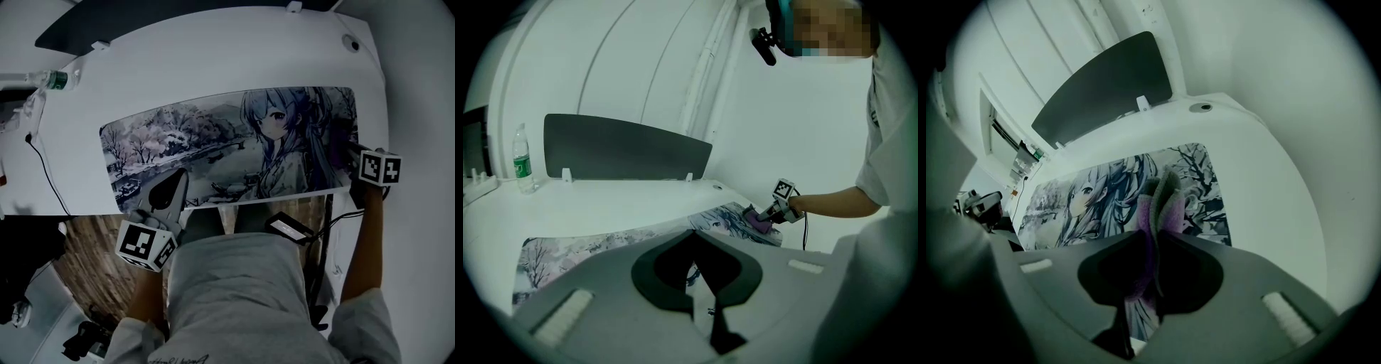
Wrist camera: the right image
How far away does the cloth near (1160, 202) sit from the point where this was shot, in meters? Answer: 0.105 meters.
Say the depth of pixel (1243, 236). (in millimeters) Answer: 90 millimeters.
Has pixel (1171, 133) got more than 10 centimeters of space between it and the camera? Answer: Yep.
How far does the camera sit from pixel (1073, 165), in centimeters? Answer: 33.7 centimeters.
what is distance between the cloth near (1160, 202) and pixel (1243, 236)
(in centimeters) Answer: 10.2 centimeters.
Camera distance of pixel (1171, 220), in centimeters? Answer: 10.2 centimeters.
